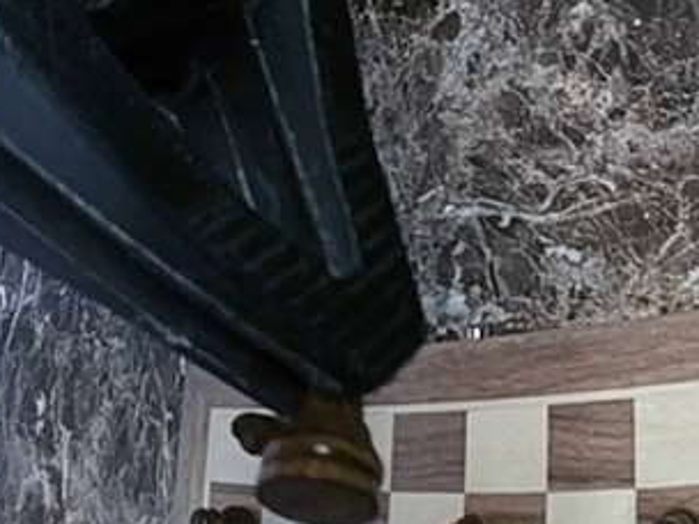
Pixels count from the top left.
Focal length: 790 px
[request] camera distance: the spot at (205, 490) less than the spot at (129, 31)? Answer yes or no.
[reply] No.
[request] Estimate the distance between the camera and the spot at (509, 380).
[reply] 0.271 metres.
[request] Work out whether the spot at (495, 309) or the spot at (90, 219) is the more distant one.
[reply] The spot at (495, 309).
